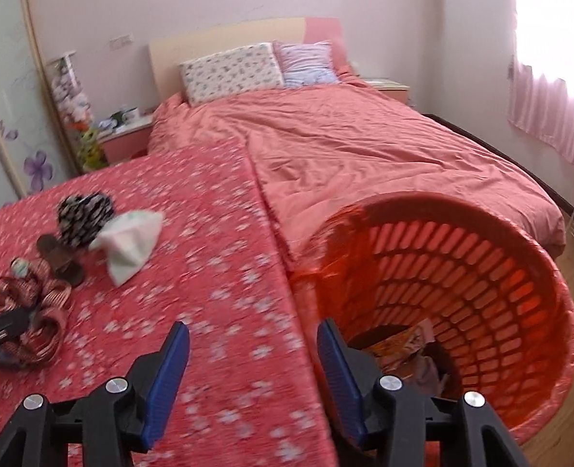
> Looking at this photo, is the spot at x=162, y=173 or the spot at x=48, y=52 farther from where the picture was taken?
the spot at x=48, y=52
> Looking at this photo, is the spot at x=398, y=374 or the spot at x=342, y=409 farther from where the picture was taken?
the spot at x=398, y=374
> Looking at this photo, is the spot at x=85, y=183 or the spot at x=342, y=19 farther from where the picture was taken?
the spot at x=342, y=19
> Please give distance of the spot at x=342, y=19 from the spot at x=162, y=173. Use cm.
approx. 237.1 cm
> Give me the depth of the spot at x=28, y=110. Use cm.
approx. 127.9 cm
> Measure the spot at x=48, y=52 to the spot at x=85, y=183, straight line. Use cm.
approx. 212.4 cm
